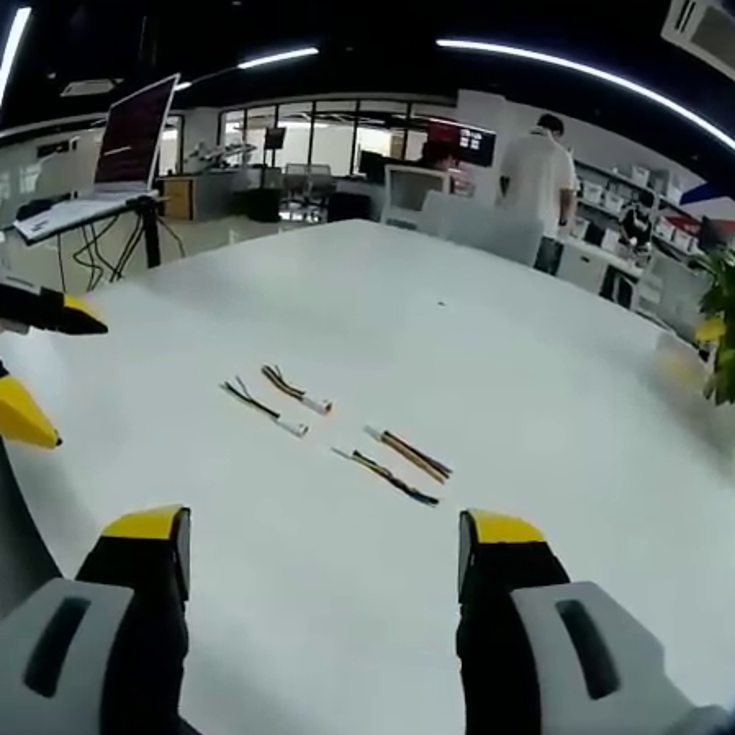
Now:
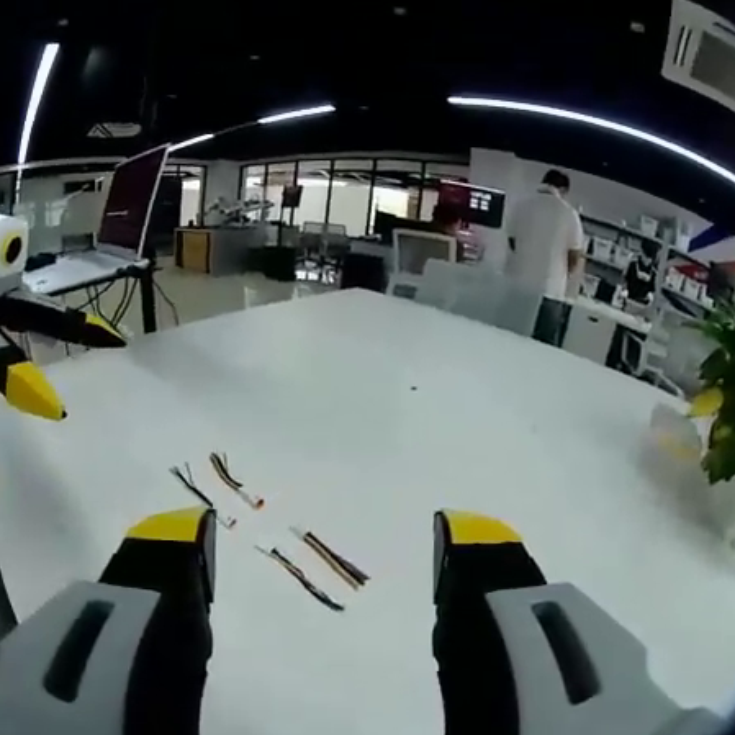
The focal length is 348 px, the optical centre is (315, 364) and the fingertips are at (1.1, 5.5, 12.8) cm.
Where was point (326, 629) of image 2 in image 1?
[417, 522]
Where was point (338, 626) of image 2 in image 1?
[429, 518]
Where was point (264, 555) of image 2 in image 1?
[344, 458]
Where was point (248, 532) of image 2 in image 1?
[322, 437]
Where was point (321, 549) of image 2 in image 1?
[402, 446]
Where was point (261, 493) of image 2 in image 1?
[327, 398]
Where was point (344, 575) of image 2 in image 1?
[429, 470]
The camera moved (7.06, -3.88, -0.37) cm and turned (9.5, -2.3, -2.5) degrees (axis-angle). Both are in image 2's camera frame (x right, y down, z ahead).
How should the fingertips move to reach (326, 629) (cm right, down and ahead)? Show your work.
Match in image 1: (417, 522)
Lens distortion: too large to triangulate
Depth ~ 19.4 cm
Right of the camera ~ 0.8 cm
Down from the camera ~ 18.8 cm
From the fingertips = (right, down, depth) - fingertips = (0.8, 18.8, 19.4) - (1.1, 5.5, 12.8) = (-0.3, 13.3, 6.6) cm
If I closed now, would that point be between the fingertips? no
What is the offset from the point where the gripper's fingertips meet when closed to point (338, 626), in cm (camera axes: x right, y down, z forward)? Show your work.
Match in image 1: (429, 518)
Lens distortion: too large to triangulate
Depth ~ 19.7 cm
Right of the camera ~ 1.6 cm
Down from the camera ~ 18.8 cm
From the fingertips = (right, down, depth) - fingertips = (1.6, 18.8, 19.7) - (1.1, 5.5, 12.8) = (0.5, 13.3, 6.9) cm
If I closed now, would that point be between the fingertips? no
